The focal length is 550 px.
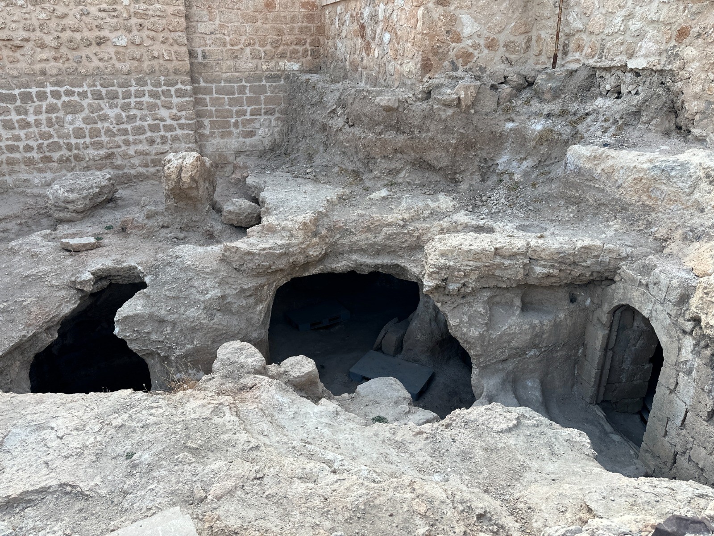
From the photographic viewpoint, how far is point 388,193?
7438 millimetres

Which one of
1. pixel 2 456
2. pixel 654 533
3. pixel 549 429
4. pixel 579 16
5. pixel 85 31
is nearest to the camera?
pixel 654 533

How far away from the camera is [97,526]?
9.61 ft

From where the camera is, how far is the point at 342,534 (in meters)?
2.74

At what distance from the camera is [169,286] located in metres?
6.52

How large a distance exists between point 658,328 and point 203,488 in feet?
14.2

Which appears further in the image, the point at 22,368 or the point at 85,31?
the point at 85,31

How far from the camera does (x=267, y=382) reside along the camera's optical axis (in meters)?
4.44

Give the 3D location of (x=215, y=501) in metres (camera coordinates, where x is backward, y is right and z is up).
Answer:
(-2.99, -0.78, -1.28)

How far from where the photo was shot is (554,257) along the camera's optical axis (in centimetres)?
573

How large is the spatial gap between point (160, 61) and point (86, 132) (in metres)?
1.74

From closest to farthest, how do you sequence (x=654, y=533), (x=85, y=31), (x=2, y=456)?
(x=654, y=533) < (x=2, y=456) < (x=85, y=31)

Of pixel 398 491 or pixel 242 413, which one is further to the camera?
pixel 242 413

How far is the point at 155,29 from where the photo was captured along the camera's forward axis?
354 inches

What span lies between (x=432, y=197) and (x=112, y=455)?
16.8ft

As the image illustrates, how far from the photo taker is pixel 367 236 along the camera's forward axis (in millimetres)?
6832

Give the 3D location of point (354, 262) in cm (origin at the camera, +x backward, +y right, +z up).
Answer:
(-694, -4, 7)

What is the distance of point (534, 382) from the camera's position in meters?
6.48

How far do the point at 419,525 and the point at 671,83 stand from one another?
228 inches

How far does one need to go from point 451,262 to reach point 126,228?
4676 millimetres

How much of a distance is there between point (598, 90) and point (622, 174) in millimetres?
1683

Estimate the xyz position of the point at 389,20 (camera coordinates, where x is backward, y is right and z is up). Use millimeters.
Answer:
(-7863, 473, 3560)

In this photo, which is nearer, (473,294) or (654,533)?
(654,533)
